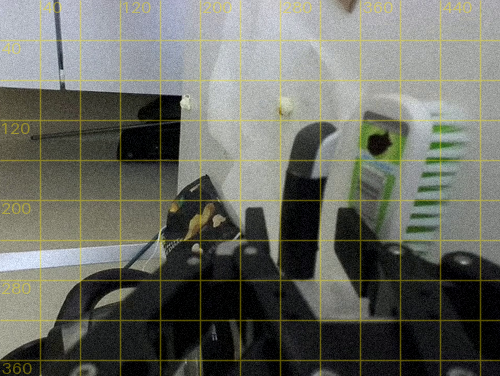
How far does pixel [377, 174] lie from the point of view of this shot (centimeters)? 16.5 cm
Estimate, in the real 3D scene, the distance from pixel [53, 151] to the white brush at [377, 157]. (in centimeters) 191.2 cm
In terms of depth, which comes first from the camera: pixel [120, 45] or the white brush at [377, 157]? the white brush at [377, 157]
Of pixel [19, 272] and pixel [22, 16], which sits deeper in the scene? pixel [22, 16]
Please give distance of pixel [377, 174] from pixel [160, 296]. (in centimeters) 10.7 cm
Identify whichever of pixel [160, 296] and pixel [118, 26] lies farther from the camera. pixel [118, 26]
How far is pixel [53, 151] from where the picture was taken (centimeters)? 178.9 cm
